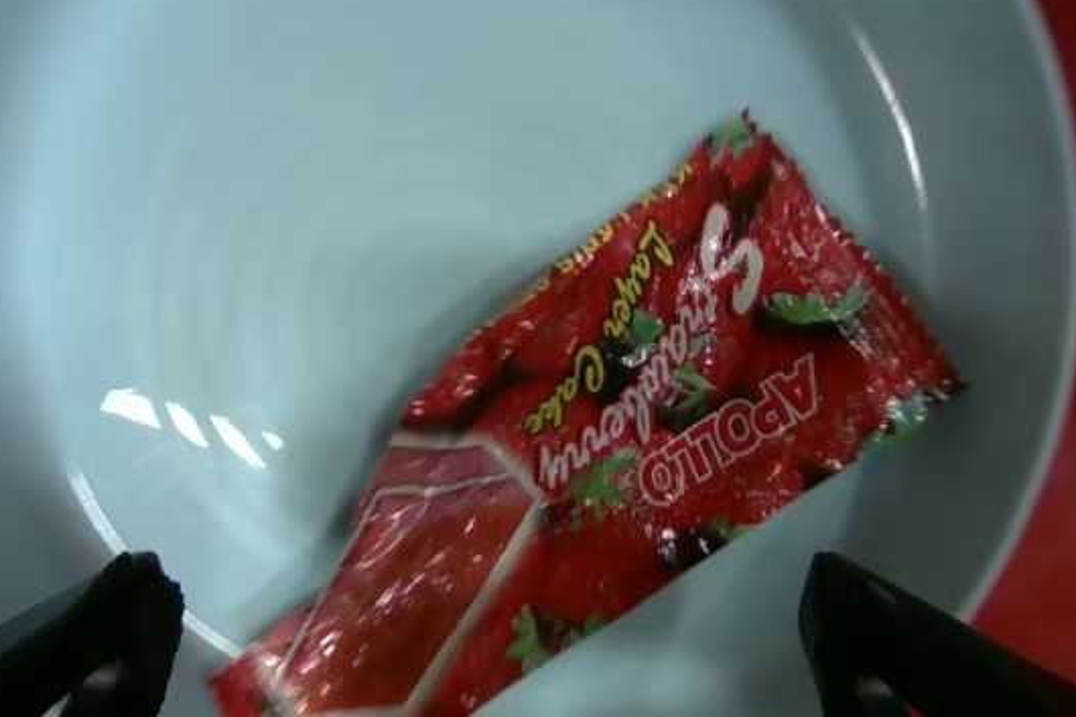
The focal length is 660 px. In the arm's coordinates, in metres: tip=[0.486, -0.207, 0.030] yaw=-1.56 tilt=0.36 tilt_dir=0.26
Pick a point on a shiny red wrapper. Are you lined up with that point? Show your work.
Shiny red wrapper: at (630, 453)
Where the gripper would land: (495, 529)
Gap right in the picture ≈ 0.023 m
Gap up in the picture ≈ 0.015 m
Picture right, in the arm's axes = (cos(yaw), sin(yaw)) = (cos(-1.56), sin(-1.56)) = (0.011, -1.000)
Picture up, in the arm's axes = (-sin(yaw), cos(yaw)) = (1.000, 0.011)
Move = gap right × picture right + gap up × picture up = 0.023 × (0.011, -1.000) + 0.015 × (1.000, 0.011) = (0.015, -0.023) m
New position = tip + move = (0.486, -0.207) + (0.015, -0.023) = (0.501, -0.230) m
Distance to move = √(0.015² + (-0.023)²) = 0.027 m
Lined up (within 0.02 m)? 0.027 ≥ 0.02, so no
